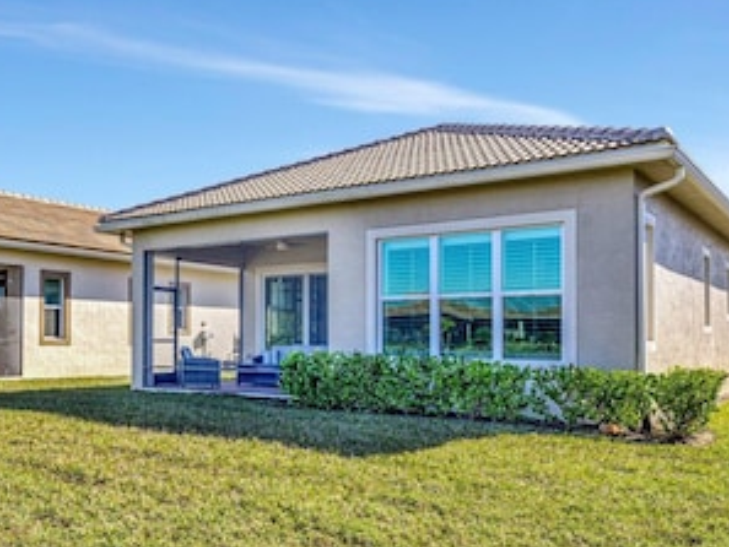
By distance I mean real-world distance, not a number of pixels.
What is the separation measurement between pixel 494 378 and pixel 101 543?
6.39 m

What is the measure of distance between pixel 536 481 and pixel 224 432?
3.13m

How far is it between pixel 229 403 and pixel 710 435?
5.91m

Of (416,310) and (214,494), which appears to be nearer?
(214,494)

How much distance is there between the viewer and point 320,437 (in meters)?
7.75

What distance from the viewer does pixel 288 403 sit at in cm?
1130

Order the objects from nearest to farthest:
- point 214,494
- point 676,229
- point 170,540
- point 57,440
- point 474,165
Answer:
point 170,540 → point 214,494 → point 57,440 → point 474,165 → point 676,229

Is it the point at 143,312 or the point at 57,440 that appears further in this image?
the point at 143,312

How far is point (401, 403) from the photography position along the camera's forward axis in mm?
10289

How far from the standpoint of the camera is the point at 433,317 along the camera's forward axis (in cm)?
1119

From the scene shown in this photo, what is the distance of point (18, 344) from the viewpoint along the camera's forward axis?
636 inches

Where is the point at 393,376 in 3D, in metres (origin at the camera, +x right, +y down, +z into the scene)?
(0.35, 1.40, 10.41)

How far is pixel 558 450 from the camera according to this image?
7751 millimetres

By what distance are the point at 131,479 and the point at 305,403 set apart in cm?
545

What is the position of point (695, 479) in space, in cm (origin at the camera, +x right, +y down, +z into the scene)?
(261, 170, 677)

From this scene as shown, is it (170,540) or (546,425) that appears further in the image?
(546,425)

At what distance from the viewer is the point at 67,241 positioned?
17293mm

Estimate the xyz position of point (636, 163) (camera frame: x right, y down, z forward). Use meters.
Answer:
(3.05, -1.24, 9.86)

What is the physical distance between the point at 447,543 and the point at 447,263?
6.74 metres

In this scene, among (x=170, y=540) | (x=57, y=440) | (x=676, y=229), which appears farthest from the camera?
(x=676, y=229)

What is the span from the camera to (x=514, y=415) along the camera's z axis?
9789 millimetres

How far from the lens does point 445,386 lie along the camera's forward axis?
1010 cm

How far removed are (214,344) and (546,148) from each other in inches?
541
